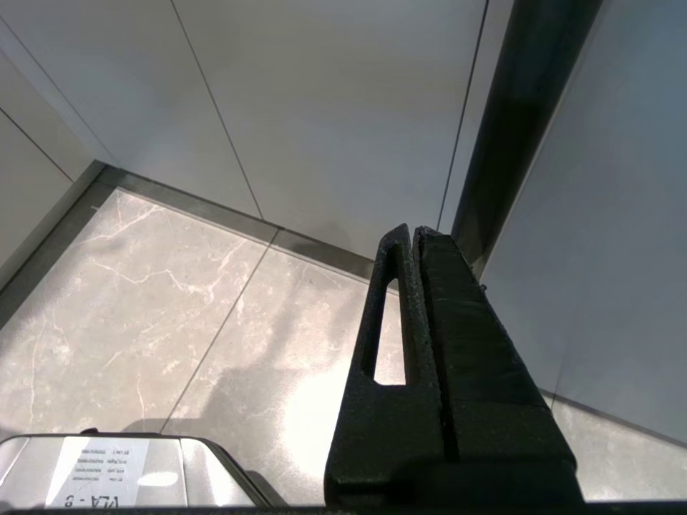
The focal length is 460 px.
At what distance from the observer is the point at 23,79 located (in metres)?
0.724

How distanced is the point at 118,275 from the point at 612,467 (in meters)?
0.932

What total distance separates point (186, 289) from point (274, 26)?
0.572 m

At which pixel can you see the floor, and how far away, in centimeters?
[134,322], 85.9 centimeters

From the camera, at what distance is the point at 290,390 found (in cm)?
78.6

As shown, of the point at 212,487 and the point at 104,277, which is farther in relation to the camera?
the point at 104,277

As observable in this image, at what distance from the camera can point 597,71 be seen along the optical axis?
0.825 feet

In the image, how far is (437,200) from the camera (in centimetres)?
55.2

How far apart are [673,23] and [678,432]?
0.682 m

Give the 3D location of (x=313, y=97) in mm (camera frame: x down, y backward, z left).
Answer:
(-168, -490, 31)

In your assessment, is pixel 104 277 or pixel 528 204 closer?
pixel 528 204

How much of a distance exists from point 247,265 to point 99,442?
39.7 centimetres

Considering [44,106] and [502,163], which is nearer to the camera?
[502,163]

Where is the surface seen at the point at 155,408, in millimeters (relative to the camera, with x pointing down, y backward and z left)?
(252, -792, 311)

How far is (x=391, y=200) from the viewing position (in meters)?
0.594

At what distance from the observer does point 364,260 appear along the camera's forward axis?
87.5 cm

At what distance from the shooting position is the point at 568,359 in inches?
23.83

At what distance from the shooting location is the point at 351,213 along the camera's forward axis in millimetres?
668
